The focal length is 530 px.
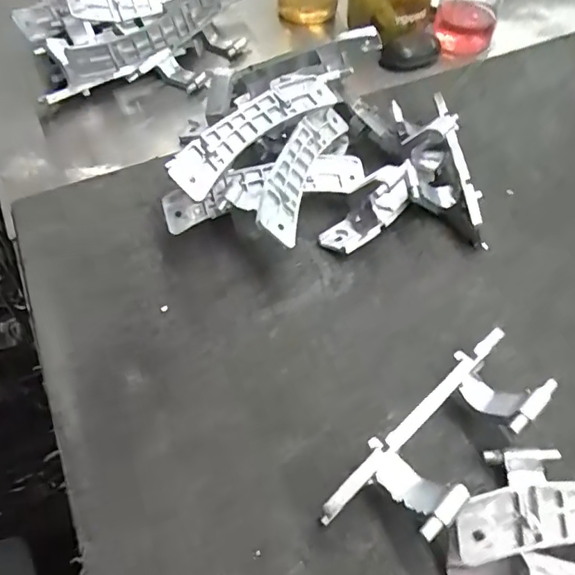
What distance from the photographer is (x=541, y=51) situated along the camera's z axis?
55.8cm

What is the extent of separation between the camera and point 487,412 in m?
0.295

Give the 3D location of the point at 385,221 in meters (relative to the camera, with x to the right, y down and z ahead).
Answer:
(0.074, -0.049, 0.397)

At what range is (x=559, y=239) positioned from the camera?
0.409 m

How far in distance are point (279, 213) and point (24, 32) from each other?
1.177 ft

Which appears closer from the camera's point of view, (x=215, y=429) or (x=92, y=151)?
(x=215, y=429)

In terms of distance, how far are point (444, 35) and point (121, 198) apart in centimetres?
37.8

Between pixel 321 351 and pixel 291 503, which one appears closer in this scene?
pixel 291 503

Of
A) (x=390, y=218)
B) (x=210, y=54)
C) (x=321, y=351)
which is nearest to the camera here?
(x=321, y=351)

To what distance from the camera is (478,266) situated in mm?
388

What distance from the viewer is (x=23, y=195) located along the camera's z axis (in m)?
0.437

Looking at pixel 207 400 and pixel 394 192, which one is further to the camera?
pixel 394 192

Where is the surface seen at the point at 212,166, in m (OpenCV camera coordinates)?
(-0.051, -0.083, 0.362)

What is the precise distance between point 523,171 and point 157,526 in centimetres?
39.0

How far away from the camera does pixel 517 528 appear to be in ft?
0.827

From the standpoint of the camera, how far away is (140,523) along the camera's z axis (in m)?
0.280

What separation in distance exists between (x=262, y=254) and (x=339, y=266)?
5.8 centimetres

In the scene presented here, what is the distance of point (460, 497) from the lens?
0.807 feet

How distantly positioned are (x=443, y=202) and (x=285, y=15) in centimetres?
37.6

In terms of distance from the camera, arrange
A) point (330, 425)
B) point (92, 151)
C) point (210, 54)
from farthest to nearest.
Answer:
point (210, 54)
point (92, 151)
point (330, 425)

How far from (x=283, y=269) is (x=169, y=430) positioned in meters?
0.139

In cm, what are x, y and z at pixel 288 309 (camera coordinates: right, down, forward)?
(0.1, 1.5, 36.4)

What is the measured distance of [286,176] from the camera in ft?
1.227
